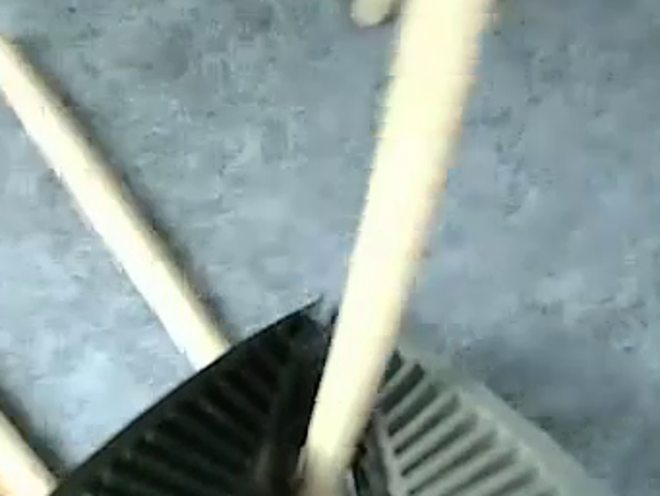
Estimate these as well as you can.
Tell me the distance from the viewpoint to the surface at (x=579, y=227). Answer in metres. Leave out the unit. 0.127
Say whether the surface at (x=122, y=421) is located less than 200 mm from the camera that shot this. Yes.
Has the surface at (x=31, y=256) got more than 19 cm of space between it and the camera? No.
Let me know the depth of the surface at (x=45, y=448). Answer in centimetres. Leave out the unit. 15.1
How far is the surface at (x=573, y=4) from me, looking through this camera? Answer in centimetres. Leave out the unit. 11.8
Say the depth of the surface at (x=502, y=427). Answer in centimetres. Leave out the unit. 10.1
